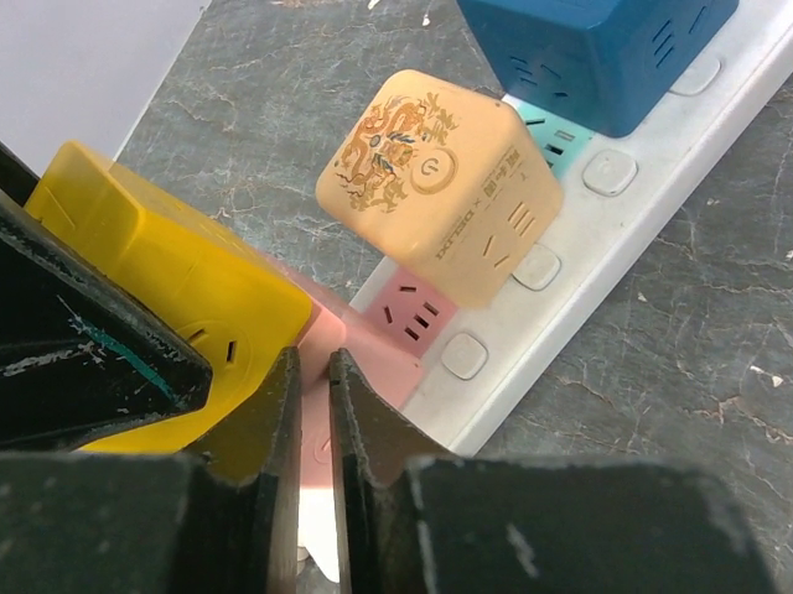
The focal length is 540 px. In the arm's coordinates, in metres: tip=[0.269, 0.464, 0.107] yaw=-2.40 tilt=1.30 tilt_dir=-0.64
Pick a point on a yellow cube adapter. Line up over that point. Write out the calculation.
Yellow cube adapter: at (160, 248)
Going straight down, the gripper lands at: (317, 358)
Error right in the image ~ -0.002 m
Error up in the image ~ 0.013 m
Image right, in the arm's axes = (cos(yaw), sin(yaw)) = (cos(-2.40), sin(-2.40)) = (-0.737, -0.675)
Image up, in the arm's axes = (-sin(yaw), cos(yaw)) = (0.675, -0.737)
Move = error right * image right + error up * image up = -0.002 * (-0.737, -0.675) + 0.013 * (0.675, -0.737) = (0.010, -0.008) m
New position = tip + move = (0.269, 0.464) + (0.010, -0.008) = (0.279, 0.456) m
Distance to move = sqrt(0.010**2 + (-0.008)**2) = 0.013 m
Lined up before the move (within 0.02 m)? 0.013 < 0.02, so yes
